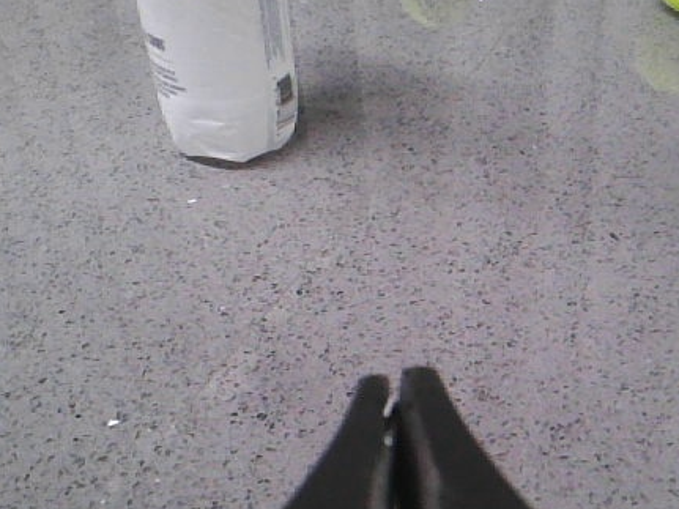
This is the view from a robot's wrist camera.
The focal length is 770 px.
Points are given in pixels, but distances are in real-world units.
| range point [405, 391] to point [582, 41] | 46 cm |
| greater camera distance (point [85, 322], point [405, 391]) | Point [85, 322] |
| lens-to-point [630, 429] distance | 29 cm |
| point [582, 41] or point [284, 331] farther away | Point [582, 41] |
